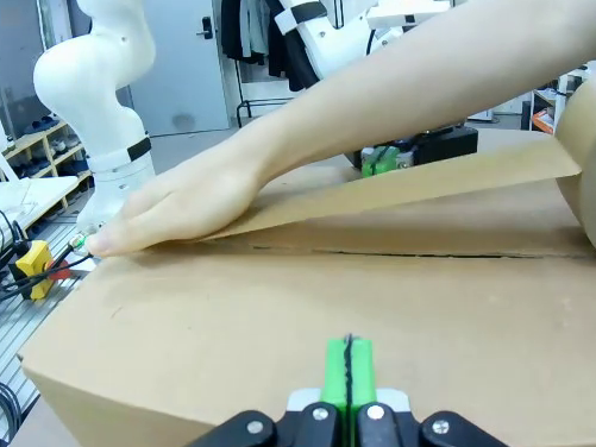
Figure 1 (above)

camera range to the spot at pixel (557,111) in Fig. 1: 2.3 m
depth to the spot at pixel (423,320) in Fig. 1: 0.2 m
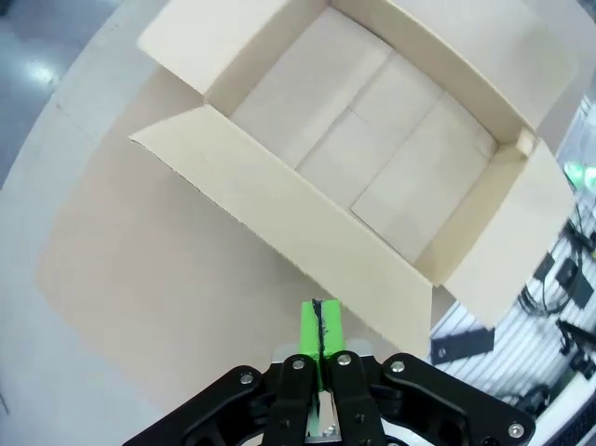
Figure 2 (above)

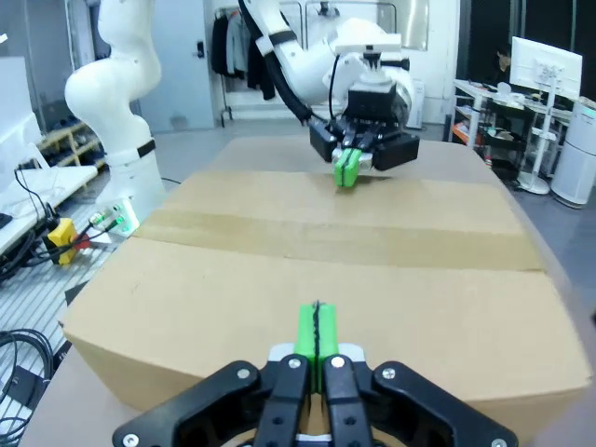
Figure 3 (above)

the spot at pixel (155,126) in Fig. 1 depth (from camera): 4.0 m
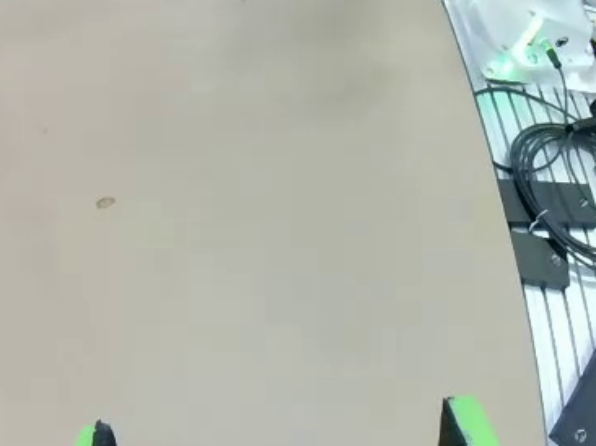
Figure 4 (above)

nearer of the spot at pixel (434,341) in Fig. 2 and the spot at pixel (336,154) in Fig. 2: the spot at pixel (336,154) in Fig. 2
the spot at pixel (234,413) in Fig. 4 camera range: 0.4 m
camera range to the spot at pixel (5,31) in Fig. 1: 2.4 m
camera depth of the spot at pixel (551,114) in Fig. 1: 2.5 m
